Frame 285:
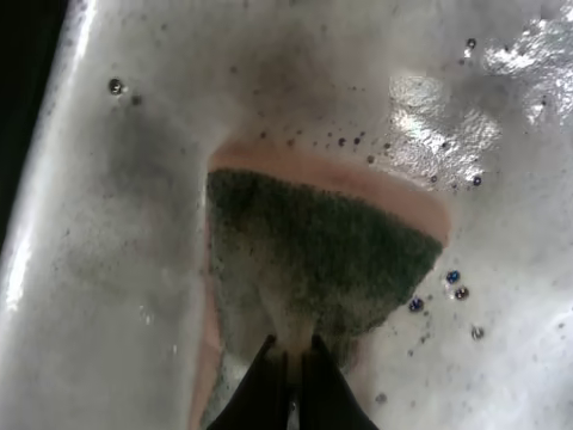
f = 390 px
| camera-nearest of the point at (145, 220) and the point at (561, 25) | The point at (561, 25) |
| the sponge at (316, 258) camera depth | 3.8 in |
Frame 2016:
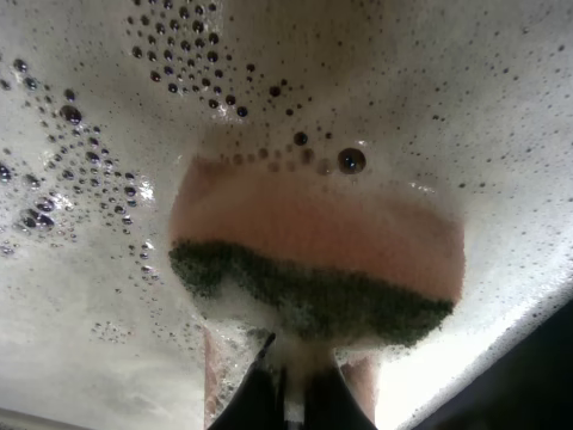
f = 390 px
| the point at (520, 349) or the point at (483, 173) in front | The point at (483, 173) |
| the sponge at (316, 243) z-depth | 3.1 in |
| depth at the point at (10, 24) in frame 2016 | 2.6 in |
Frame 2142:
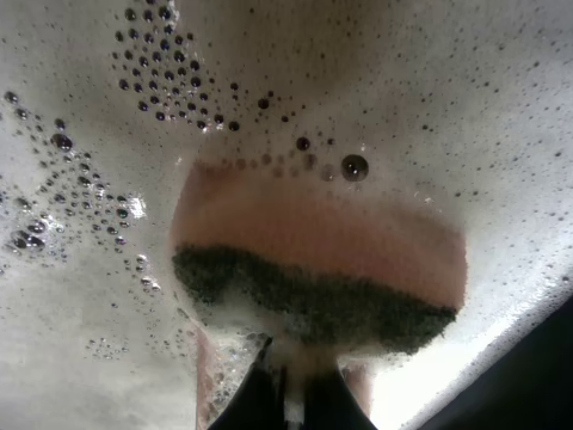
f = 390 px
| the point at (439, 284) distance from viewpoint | 3.0 in |
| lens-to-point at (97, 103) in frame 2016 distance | 2.9 in |
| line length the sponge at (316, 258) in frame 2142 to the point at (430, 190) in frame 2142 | 1.0 in |
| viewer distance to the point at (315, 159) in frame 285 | 3.8 in |
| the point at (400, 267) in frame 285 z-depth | 3.8 in |
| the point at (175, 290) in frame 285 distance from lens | 4.3 in |
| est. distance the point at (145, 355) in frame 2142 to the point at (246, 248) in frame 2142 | 2.8 in |
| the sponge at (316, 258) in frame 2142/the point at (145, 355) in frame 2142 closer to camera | The sponge at (316, 258) in frame 2142 |
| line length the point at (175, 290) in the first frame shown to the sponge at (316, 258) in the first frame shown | 1.7 in |
